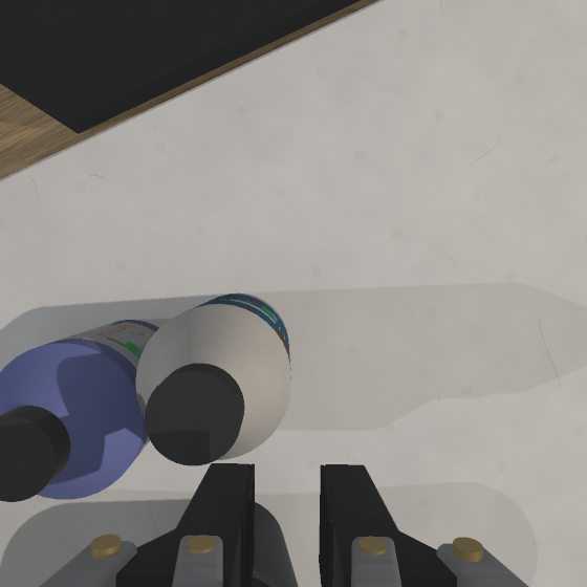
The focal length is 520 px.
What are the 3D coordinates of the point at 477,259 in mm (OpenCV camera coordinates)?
(112, -21, 317)

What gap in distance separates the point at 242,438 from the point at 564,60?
291 millimetres

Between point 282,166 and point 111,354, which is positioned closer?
point 111,354

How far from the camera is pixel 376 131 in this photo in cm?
31.2

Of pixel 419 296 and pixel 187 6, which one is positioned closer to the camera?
pixel 419 296

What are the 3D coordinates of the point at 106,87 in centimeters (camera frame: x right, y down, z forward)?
(-37.7, -41.5, 104.7)

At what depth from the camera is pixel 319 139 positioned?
31.2 centimetres

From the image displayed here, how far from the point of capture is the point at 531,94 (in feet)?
1.025

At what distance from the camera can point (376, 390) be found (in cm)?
32.0

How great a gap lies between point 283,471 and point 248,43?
106.3 cm

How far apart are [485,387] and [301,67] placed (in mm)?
224

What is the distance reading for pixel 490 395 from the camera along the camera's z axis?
321 millimetres

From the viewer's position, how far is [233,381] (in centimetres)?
17.1

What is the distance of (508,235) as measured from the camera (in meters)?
0.317

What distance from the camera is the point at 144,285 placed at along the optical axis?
1.030 ft

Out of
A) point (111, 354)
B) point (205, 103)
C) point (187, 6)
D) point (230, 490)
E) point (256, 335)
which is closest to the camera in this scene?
point (230, 490)

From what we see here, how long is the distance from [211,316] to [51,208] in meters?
0.168
